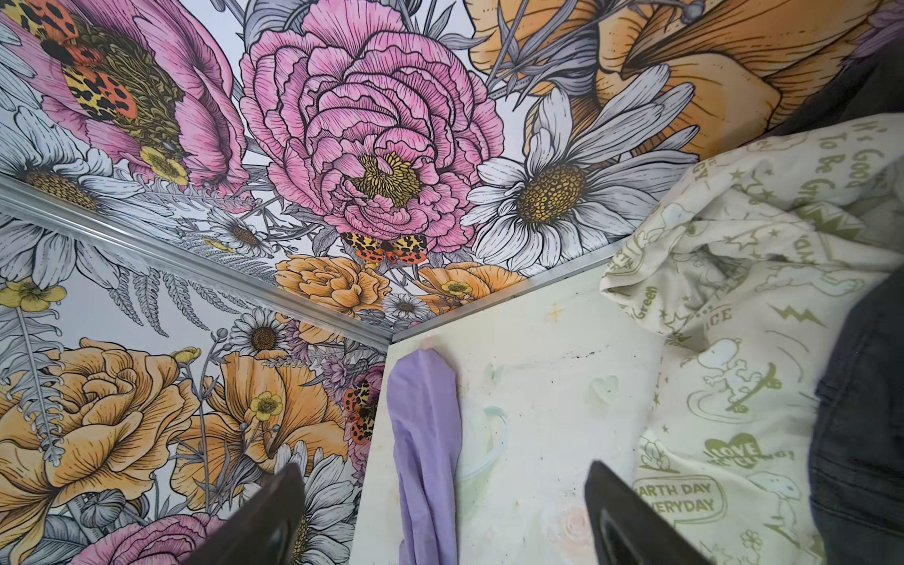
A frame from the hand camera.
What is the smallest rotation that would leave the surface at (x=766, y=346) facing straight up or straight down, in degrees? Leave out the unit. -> 4
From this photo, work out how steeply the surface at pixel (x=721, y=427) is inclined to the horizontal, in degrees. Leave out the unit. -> 31
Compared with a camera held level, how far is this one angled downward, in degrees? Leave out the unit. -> 32
